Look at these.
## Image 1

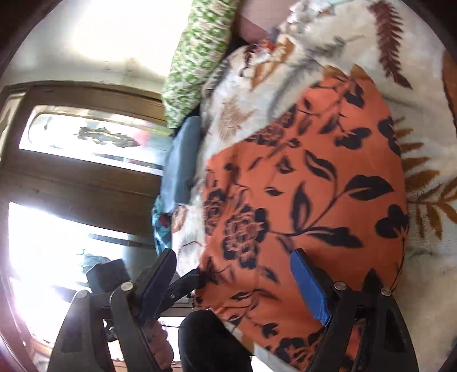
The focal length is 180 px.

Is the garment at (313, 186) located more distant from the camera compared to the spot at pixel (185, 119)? No
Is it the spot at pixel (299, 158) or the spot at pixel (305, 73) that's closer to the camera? The spot at pixel (299, 158)
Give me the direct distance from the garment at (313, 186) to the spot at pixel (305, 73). About 20.8 centimeters
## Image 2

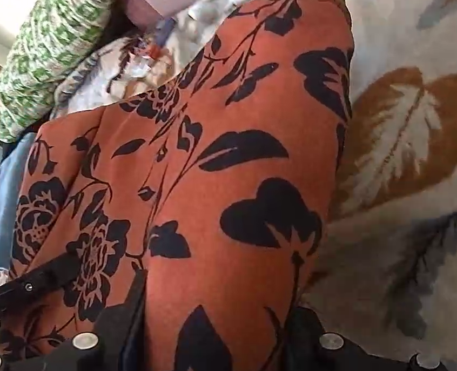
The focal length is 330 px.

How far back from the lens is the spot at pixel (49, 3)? About 52.1 centimeters
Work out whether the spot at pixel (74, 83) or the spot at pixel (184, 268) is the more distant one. The spot at pixel (74, 83)
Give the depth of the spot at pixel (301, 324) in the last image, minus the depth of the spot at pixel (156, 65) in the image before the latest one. -73.5 centimeters
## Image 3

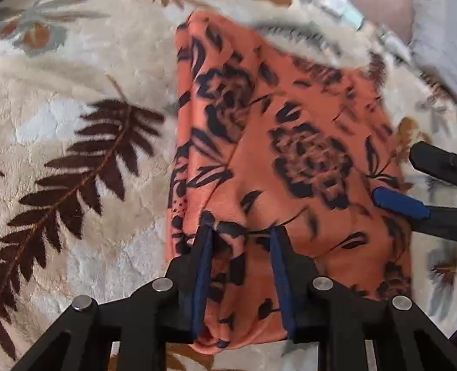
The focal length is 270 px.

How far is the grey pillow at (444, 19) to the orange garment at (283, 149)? About 59.2 centimeters
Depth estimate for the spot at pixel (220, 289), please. About 13.9 centimeters
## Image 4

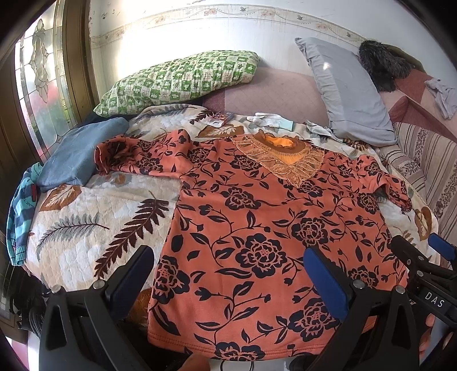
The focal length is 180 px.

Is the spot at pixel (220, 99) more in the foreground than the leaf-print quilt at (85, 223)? No
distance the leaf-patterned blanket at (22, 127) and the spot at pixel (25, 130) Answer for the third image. About 0.4 centimeters
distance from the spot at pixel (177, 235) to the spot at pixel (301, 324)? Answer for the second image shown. About 4.3 centimeters
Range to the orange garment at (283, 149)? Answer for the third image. About 19.6 centimeters
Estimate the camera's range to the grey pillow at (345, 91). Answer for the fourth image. About 47.4 centimeters
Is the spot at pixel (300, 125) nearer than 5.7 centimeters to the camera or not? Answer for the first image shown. No
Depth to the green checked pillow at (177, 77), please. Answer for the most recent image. About 52.2 centimeters
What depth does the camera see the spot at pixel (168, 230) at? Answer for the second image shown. About 9.3 centimeters
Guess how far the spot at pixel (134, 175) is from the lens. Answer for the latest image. About 38.1 centimeters
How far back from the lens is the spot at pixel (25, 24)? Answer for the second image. About 60.3 centimeters
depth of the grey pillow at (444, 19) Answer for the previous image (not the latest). About 36.5 centimeters
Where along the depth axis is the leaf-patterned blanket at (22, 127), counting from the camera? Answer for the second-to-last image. About 15.5 centimeters
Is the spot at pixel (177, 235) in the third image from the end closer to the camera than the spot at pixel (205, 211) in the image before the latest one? Yes
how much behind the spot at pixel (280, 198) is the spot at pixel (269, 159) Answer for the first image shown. About 2.4 centimeters
